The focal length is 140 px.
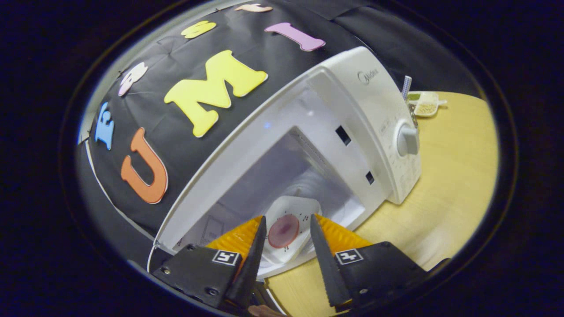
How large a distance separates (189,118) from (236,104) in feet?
0.625

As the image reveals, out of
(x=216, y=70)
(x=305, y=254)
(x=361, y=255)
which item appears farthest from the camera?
(x=216, y=70)

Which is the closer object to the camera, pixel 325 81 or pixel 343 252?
pixel 343 252

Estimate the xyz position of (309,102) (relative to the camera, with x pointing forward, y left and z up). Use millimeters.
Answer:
(114, -23, 60)

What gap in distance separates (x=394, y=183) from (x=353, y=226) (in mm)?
108

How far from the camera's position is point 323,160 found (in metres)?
0.149

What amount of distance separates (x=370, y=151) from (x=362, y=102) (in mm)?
63

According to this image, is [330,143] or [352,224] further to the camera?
[352,224]

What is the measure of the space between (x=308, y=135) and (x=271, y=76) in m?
0.454

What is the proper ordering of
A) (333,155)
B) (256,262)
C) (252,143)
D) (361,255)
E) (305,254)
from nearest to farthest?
(361,255) < (256,262) < (252,143) < (333,155) < (305,254)

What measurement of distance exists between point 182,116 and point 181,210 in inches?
18.77

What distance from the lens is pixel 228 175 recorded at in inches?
4.47

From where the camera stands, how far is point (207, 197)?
0.373ft

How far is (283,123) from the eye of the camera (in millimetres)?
115

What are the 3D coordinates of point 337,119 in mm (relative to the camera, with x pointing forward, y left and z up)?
(127, -54, 48)

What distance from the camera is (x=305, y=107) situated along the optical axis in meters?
0.115

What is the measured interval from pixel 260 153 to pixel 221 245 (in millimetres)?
89

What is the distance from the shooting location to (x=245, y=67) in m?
0.404

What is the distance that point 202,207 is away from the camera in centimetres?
11.5

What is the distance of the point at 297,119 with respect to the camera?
0.383ft

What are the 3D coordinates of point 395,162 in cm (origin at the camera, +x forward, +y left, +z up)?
(12.0, -12.3, -0.1)

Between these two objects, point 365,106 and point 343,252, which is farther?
point 365,106

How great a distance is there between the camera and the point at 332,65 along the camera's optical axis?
0.252 feet
